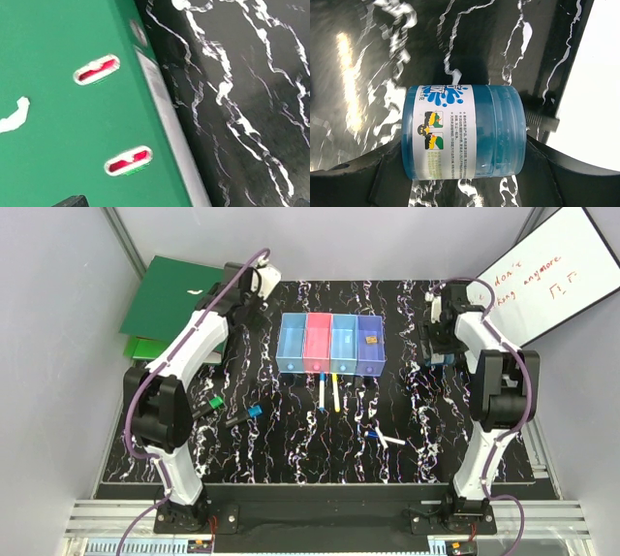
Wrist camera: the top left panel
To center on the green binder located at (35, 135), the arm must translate left.
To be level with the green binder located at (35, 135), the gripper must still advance 13.4 cm.
